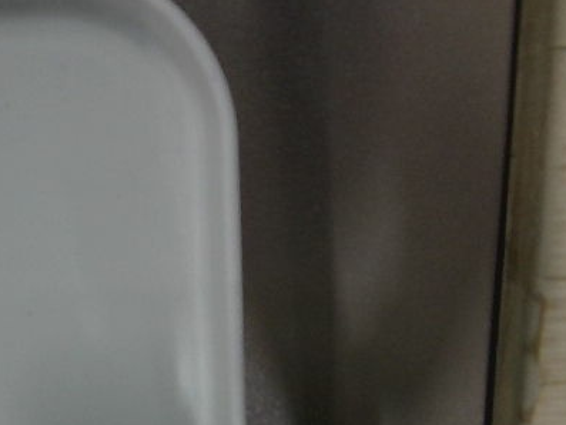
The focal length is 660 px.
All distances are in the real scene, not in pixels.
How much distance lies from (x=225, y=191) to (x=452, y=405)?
0.07 m

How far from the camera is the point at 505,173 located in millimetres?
149

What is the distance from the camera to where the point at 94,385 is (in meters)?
0.14

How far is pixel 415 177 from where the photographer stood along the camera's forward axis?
146 millimetres

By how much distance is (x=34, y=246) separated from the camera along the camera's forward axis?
0.14 metres

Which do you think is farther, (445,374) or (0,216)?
(445,374)

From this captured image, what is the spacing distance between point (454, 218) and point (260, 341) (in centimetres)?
5.1

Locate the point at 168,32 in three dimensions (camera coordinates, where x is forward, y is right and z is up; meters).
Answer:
(0.131, -0.023, 0.036)

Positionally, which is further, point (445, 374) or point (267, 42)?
point (445, 374)

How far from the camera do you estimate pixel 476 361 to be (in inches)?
6.17

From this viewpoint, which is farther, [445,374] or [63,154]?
[445,374]

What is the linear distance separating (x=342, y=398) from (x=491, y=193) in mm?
57

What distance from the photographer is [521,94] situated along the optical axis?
14.1 cm

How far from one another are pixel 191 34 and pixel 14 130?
1.63 inches

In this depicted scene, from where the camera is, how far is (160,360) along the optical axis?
0.14 meters

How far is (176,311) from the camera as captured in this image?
14.2 centimetres

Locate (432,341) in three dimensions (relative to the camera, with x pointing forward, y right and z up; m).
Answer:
(0.154, 0.034, -0.029)

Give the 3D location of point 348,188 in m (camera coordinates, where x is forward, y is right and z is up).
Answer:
(0.144, 0.014, 0.005)

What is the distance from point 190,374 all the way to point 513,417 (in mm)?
71

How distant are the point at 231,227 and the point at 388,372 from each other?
51 mm

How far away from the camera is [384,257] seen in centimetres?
14.8
